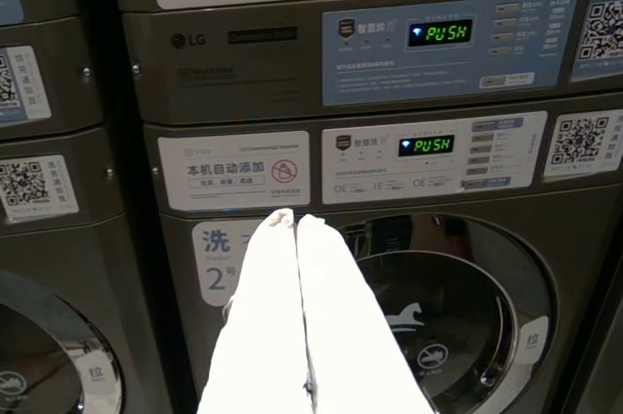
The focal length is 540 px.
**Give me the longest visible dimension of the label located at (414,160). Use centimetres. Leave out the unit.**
28.4

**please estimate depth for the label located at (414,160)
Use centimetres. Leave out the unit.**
69.7

